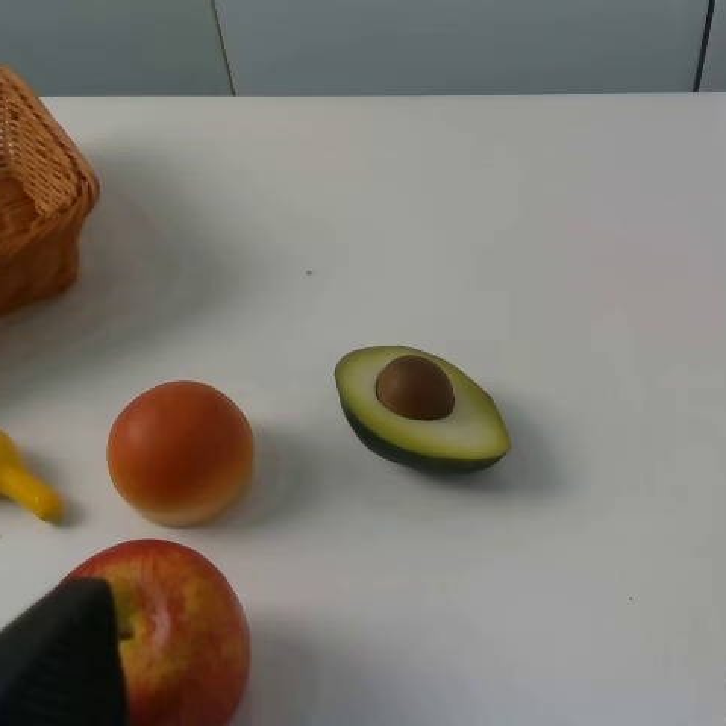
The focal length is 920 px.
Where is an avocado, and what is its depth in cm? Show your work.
Position in the image: (420, 406)
Edges: (336, 385), (508, 436)
Span in pixels = sqrt((508 - 336)^2 + (436 - 385)^2) = 179 px
True span ≈ 8.4 cm
Distance = focal length * true span / span in pixels = 920 * 8.4 / 179 = 43.2 cm
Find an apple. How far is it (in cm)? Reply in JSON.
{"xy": [178, 628], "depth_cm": 32.3}
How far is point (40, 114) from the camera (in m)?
0.570
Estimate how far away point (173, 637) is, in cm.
32.1
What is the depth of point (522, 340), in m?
0.515
